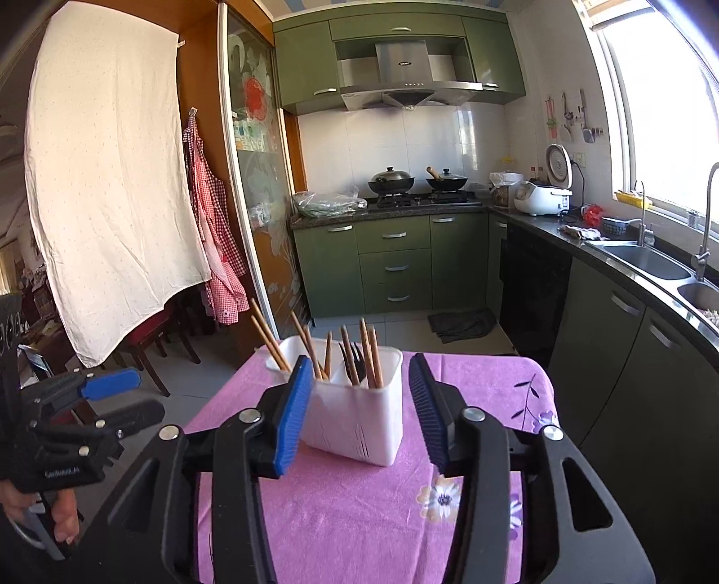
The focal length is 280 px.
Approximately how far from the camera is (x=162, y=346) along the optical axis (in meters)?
1.88

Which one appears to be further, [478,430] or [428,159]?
[428,159]

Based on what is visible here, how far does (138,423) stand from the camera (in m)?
0.12

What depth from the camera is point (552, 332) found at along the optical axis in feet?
3.13

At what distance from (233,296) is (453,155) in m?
1.90

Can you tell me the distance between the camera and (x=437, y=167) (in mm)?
1972

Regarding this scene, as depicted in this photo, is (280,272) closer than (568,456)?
No

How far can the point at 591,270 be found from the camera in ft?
2.18

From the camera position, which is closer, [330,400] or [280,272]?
[330,400]

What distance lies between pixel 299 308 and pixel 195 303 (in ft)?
3.37

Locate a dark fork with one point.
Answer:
(357, 360)

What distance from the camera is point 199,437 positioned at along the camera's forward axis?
7.2cm

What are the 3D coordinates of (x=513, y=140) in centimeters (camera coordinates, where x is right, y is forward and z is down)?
(126.3, 171.1, -125.9)

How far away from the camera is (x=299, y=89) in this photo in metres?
1.46

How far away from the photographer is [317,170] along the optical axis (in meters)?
2.05

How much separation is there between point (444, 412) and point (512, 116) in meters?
2.47

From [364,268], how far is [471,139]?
4.591 feet

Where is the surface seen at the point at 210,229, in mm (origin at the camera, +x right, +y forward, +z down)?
(-660, 1102, -301)
